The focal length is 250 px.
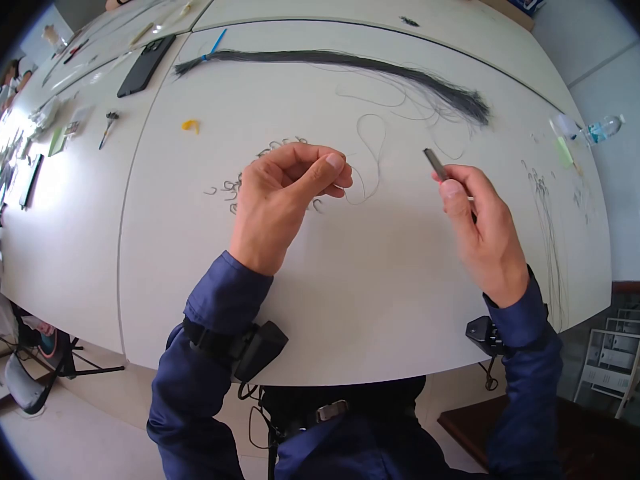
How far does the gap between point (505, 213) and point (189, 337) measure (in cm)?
30.3

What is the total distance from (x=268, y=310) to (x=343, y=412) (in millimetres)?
240

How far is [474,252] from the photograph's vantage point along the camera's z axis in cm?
17.4

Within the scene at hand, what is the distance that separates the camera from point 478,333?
0.222 metres

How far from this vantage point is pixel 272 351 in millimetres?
214

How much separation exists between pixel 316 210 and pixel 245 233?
11.1 centimetres

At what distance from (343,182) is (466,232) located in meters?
0.120

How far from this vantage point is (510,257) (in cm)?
16.0

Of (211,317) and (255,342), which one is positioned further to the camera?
(255,342)

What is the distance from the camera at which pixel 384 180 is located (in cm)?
28.9

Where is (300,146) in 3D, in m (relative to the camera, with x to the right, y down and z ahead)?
(-0.018, -0.082, 0.205)

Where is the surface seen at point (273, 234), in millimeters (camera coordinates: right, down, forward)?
(-36, -4, 187)

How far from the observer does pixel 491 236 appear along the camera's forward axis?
165 mm

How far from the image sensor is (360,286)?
0.880 ft

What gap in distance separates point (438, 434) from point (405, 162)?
4.321 ft

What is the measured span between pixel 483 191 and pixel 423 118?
0.194 m

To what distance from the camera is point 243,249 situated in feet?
0.615

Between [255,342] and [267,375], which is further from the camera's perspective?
[267,375]

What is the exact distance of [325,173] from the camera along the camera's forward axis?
19.8 cm

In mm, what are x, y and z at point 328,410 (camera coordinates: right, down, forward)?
(12, 296, 352)
